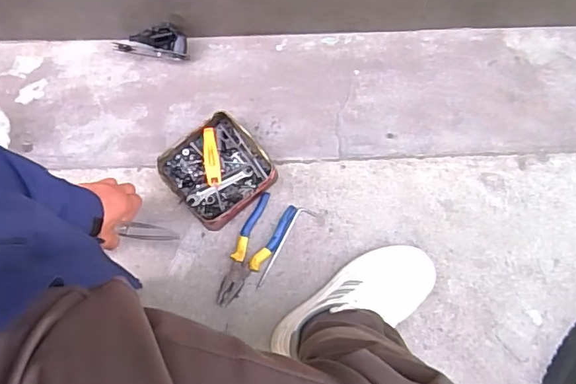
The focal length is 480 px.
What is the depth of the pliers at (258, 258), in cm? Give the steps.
Edge pixels: (267, 198), (216, 296)
True size across the view ≈ 18.6 cm
Apparent size = √((267 - 216)² + (296 - 198)²) = 110 px
Depth = focal length · true size / apparent size = 480 · 18.6 / 110 = 81.2 cm
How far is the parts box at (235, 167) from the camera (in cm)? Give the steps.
Edge pixels: (179, 200), (254, 138)
True size across the view ≈ 17.0 cm
Apparent size = √((254 - 179)² + (200 - 138)²) = 97 px
Depth = focal length · true size / apparent size = 480 · 17.0 / 97 = 84.1 cm
